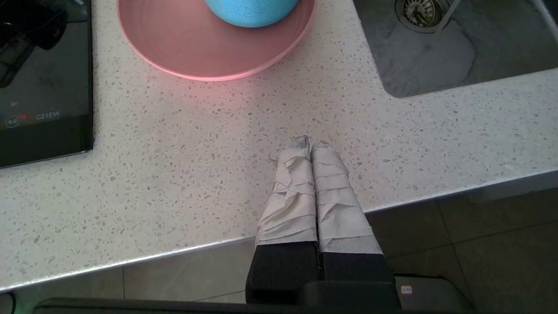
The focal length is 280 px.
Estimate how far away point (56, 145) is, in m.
0.273
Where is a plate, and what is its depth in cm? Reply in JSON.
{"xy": [196, 52], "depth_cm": 29.5}
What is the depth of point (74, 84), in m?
0.293
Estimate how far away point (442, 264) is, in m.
1.096
